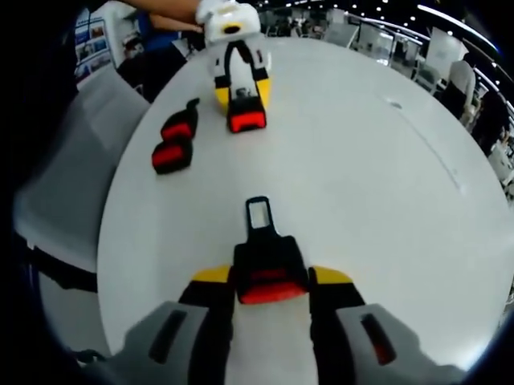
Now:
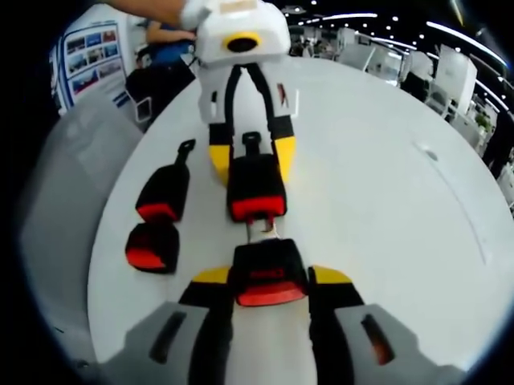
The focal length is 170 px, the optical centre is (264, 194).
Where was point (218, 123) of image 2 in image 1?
[221, 76]
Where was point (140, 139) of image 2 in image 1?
[148, 108]
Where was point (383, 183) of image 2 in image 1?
[344, 114]
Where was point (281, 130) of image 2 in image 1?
[262, 77]
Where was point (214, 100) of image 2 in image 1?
[217, 64]
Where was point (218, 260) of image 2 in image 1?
[221, 155]
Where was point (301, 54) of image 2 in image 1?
[289, 34]
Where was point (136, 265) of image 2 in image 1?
[160, 163]
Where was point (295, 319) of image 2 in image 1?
[278, 184]
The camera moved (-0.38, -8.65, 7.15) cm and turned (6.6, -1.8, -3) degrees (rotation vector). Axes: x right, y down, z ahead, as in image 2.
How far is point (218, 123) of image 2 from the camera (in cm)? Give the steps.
In image 1: (221, 76)
Lens distortion: too large to triangulate
Estimated depth: about 15.2 cm
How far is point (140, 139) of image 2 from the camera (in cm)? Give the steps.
In image 1: (148, 108)
Lens distortion: too large to triangulate
Estimated depth: about 31.8 cm
